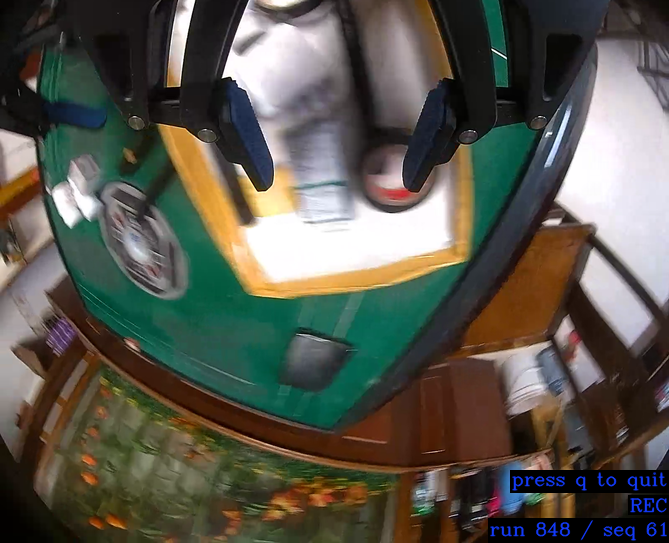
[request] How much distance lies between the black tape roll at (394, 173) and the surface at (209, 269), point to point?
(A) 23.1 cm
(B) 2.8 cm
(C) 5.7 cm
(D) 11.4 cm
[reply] A
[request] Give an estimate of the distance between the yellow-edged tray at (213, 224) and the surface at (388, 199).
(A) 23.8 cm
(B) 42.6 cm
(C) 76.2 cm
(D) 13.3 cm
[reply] D
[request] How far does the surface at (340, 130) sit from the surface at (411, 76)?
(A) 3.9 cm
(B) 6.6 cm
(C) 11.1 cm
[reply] B
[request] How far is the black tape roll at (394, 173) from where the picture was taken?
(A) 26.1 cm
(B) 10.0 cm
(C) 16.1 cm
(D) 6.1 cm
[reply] C
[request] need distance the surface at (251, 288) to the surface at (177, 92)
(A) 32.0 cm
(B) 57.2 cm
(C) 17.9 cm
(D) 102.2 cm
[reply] C
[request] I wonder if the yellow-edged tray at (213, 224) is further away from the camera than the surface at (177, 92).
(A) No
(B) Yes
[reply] B
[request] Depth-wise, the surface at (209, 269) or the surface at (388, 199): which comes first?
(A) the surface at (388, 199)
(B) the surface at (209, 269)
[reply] A
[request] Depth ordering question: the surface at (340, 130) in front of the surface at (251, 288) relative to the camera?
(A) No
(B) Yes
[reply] B
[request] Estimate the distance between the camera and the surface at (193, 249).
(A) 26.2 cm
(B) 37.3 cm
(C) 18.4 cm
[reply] A
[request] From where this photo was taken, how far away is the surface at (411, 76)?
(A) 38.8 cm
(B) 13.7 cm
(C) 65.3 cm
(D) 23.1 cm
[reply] B
